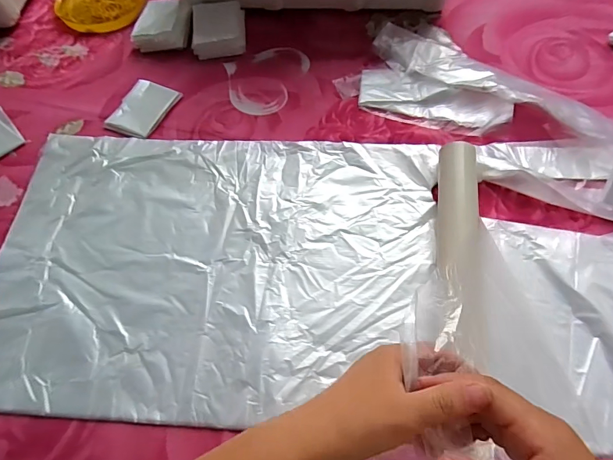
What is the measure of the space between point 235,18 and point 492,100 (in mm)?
359

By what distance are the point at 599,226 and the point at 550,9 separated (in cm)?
35.7

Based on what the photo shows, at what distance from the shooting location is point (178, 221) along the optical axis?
0.433 m

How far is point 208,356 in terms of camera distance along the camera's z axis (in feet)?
1.210

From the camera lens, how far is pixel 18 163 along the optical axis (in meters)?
0.475

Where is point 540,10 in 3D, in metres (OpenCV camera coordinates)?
(0.344, -0.323, 0.558)

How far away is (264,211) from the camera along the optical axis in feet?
1.411

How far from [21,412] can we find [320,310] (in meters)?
0.275

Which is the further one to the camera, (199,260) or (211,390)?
(199,260)

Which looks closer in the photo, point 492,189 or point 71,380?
point 71,380

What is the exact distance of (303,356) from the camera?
365 millimetres

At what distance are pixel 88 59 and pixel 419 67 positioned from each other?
45.6 centimetres

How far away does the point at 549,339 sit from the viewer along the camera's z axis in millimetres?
354

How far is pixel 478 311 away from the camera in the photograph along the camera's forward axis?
0.342 m

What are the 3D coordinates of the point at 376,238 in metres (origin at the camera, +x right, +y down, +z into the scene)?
(0.073, 0.009, 0.413)

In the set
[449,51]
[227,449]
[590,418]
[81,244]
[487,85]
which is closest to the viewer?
[227,449]

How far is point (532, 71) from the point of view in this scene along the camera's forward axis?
509 mm

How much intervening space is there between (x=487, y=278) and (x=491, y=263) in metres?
0.023

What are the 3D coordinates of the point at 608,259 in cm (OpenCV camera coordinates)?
(29.7, 2.8, 38.1)

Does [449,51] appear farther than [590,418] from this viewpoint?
Yes

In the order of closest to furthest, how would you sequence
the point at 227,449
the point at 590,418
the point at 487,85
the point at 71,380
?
1. the point at 227,449
2. the point at 590,418
3. the point at 71,380
4. the point at 487,85

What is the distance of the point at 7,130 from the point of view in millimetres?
492

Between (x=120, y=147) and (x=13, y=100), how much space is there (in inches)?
6.83
